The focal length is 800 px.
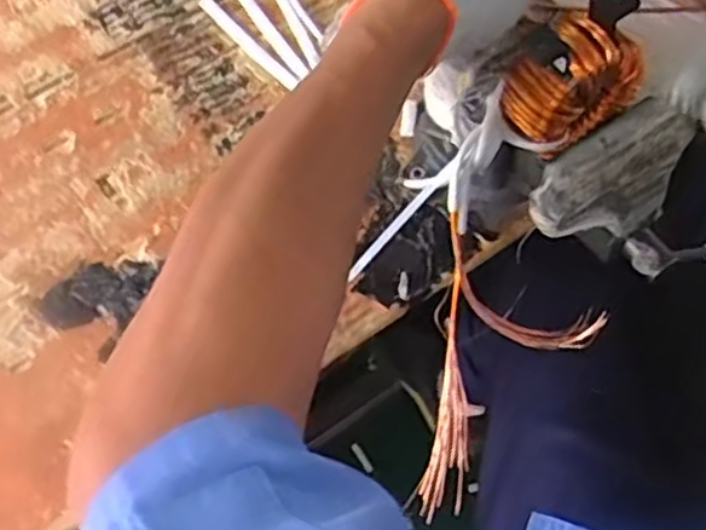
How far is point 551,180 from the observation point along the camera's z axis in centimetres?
43.4

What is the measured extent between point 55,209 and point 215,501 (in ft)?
1.450

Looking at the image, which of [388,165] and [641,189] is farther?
[388,165]

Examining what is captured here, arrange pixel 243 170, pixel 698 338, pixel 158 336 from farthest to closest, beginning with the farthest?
pixel 698 338
pixel 243 170
pixel 158 336

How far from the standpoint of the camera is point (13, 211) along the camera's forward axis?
24.49 inches

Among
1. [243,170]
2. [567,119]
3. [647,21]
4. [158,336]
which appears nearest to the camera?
[158,336]

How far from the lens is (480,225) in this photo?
1.901 feet

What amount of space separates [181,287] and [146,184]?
0.365 meters

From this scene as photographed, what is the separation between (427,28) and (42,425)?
0.358 meters

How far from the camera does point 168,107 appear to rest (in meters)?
0.656

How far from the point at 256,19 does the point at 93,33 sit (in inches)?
5.54

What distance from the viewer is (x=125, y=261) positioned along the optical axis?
58.9 cm

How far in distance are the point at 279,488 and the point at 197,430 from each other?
3.0cm

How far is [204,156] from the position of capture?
62.3cm

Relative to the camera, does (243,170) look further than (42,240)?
No

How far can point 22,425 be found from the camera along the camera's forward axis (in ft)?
1.781

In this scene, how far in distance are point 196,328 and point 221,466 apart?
48 mm

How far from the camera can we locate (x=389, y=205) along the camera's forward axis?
0.589 meters

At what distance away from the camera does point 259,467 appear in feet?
0.787

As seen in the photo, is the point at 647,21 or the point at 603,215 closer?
the point at 603,215

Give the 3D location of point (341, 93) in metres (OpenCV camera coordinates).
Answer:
(-0.005, -0.072, 0.341)

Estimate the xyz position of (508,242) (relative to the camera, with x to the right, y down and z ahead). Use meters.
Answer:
(0.111, -0.016, 0.568)

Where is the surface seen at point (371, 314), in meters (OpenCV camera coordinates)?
(0.013, 0.033, 0.550)
